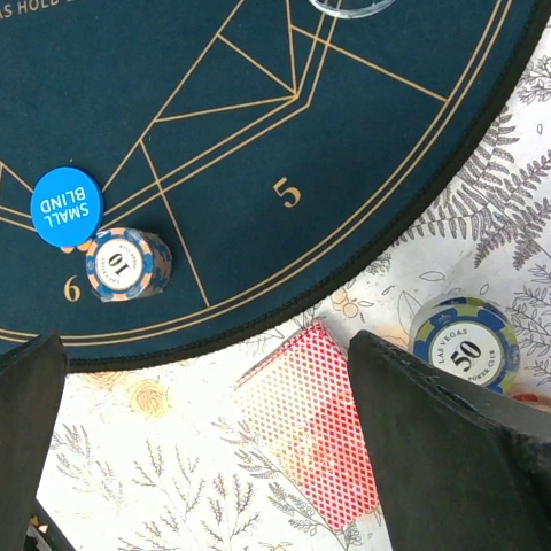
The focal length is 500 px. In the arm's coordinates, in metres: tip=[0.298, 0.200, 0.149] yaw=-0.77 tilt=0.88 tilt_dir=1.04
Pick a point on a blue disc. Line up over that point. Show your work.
Blue disc: at (66, 200)
Spot straight below the gripper: (277, 307)
Offset right in the image ≈ -0.131 m
Offset up in the image ≈ 0.065 m
Image right, in the arm's axes = (cos(yaw), sin(yaw)) = (cos(-0.77), sin(-0.77)) = (0.718, -0.696)
Image up, in the arm's axes = (-sin(yaw), cos(yaw)) = (0.696, 0.718)
Move = offset right · image right + offset up · image up = -0.131 · (0.718, -0.696) + 0.065 · (0.696, 0.718) = (-0.049, 0.138) m
Target = tip + move = (0.298, 0.200) + (-0.049, 0.138) = (0.249, 0.338) m
Distance to move = √((-0.049)² + 0.138²) = 0.146 m
Lined up to begin with (within 0.02 m)? 0.146 ≥ 0.02, so no
